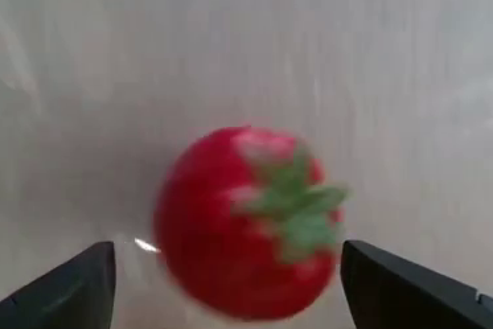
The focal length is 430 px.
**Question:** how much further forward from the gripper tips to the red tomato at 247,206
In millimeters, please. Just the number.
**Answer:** 25

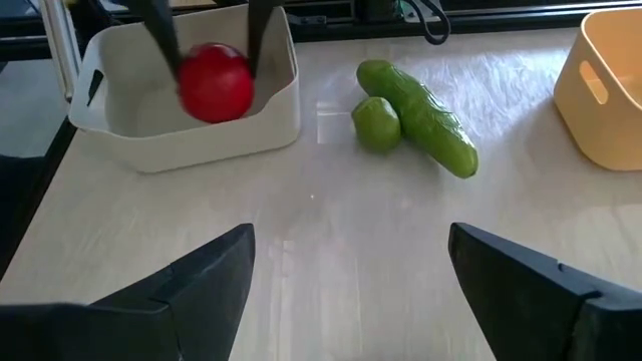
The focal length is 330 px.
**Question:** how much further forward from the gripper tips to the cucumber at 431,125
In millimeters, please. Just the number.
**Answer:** 199

